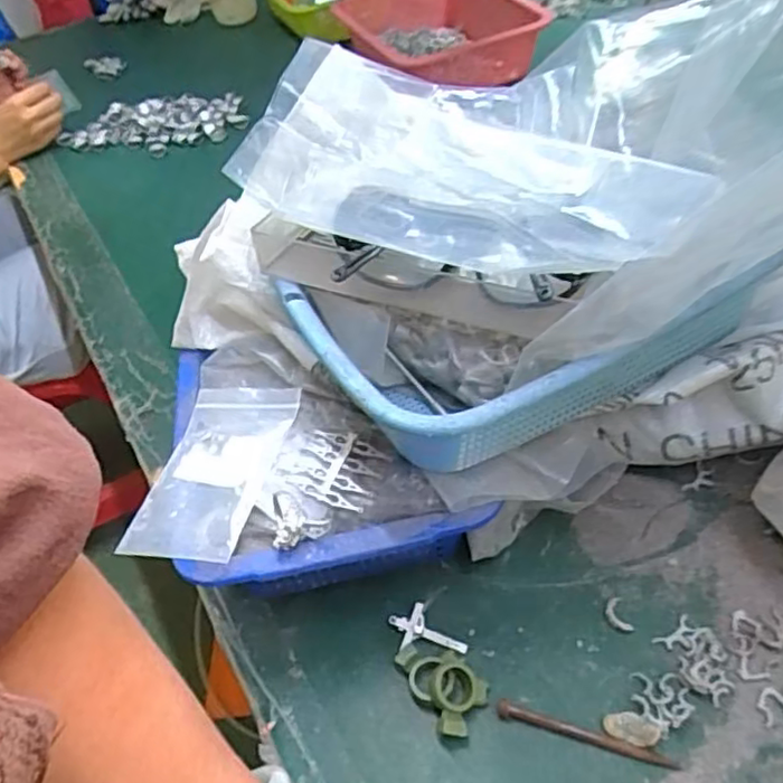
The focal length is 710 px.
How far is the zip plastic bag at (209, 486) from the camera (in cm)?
43.0
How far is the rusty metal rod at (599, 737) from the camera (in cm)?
38.4
